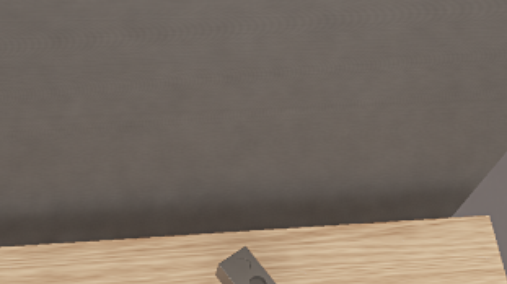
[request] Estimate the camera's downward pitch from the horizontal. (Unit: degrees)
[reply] 58
